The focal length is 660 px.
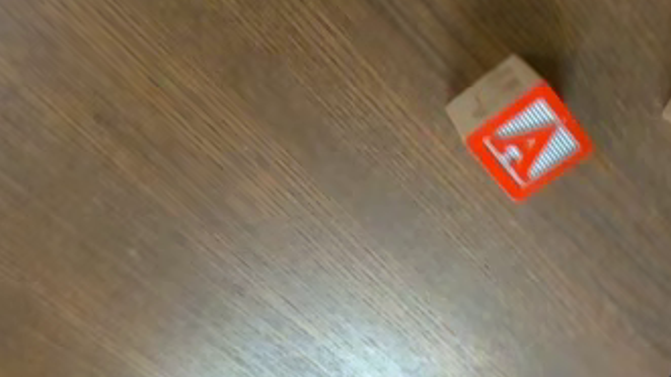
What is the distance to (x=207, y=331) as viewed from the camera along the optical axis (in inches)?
10.93

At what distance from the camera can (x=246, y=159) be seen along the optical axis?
242mm

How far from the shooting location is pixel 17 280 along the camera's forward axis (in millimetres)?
264

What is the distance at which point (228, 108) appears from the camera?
233mm

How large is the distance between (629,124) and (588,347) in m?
0.10

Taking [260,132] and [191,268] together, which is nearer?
[260,132]

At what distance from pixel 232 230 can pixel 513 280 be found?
11.4 centimetres

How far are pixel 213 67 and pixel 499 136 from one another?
0.322 feet

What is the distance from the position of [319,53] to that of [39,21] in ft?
0.31

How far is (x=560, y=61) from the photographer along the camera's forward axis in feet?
0.75

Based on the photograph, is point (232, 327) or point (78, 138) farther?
point (232, 327)

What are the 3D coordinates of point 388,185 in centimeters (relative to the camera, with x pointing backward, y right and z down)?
(-24.9, 1.9, -0.1)

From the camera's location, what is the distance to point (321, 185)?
248 mm

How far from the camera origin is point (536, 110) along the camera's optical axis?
8.10 inches

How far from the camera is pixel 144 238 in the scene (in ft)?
0.84

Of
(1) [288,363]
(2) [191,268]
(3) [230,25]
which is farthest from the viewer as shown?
(1) [288,363]

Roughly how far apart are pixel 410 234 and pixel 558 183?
0.06m

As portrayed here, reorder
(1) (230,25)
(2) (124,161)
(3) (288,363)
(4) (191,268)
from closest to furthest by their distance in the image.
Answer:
(1) (230,25), (2) (124,161), (4) (191,268), (3) (288,363)

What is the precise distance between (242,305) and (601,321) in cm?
14.9

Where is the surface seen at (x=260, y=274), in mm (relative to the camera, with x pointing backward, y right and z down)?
(-265, -31, 35)

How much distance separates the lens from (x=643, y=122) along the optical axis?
241mm

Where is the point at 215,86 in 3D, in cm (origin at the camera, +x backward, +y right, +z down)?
(-23.0, -4.2, -3.6)
